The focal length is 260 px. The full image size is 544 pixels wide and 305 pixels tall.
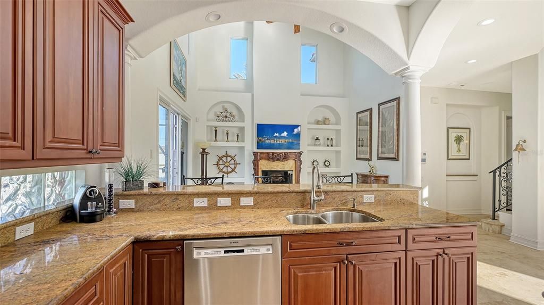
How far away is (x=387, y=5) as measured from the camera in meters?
2.60

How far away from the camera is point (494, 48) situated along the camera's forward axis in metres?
3.65

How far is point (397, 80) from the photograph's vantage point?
16.0ft

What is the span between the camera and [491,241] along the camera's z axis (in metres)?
4.11

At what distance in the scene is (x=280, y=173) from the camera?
6.94 metres

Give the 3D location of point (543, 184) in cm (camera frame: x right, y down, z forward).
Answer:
(385, 46, 373)

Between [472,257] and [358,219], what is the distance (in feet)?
2.83

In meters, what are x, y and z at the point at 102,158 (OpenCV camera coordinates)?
(-1.07, 0.04, 1.66)

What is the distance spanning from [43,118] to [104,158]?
0.57 meters

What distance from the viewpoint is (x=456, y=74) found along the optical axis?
4.70m

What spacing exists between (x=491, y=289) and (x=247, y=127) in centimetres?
547

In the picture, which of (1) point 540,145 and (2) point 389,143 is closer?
(1) point 540,145

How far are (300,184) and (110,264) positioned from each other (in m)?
1.84

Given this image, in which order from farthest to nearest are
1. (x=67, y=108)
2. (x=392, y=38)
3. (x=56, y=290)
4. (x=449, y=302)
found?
(x=392, y=38) > (x=449, y=302) > (x=67, y=108) > (x=56, y=290)

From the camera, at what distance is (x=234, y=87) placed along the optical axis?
705cm

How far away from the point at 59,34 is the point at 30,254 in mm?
1074

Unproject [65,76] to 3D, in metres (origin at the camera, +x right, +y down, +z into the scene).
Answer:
(-1.01, -0.37, 1.29)

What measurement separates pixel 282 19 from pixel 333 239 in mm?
2096

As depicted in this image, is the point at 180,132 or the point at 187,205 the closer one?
the point at 187,205

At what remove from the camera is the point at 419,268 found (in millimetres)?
1927

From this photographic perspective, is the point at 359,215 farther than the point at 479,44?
No

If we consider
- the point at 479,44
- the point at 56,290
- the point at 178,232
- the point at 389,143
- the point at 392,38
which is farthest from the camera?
the point at 389,143

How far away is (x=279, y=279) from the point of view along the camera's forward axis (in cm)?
173
